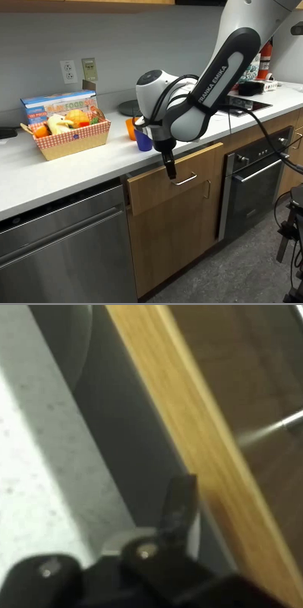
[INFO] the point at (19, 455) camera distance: 158 millimeters.
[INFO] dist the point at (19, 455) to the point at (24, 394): 17 millimeters.
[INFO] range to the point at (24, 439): 157 millimeters.
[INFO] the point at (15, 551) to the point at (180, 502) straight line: 53 millimeters.
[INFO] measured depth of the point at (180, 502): 139 millimeters.
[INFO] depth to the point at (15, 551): 164 millimeters.
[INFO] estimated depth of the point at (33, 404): 163 millimeters.
